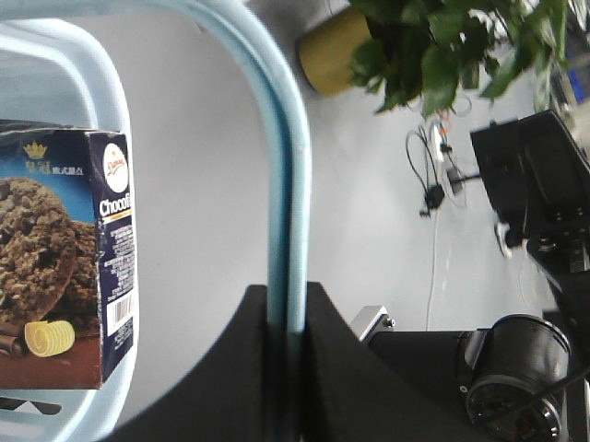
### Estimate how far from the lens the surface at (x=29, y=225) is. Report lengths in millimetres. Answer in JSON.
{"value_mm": 226}

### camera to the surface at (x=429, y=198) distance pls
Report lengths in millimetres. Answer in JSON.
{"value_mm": 2484}

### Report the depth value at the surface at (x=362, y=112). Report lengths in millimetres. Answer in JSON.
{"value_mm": 2089}

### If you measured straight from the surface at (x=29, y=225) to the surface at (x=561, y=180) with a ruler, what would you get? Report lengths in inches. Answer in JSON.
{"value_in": 12.4}

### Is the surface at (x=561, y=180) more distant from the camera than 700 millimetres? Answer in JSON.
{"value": false}

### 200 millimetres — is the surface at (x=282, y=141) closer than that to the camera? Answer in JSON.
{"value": true}

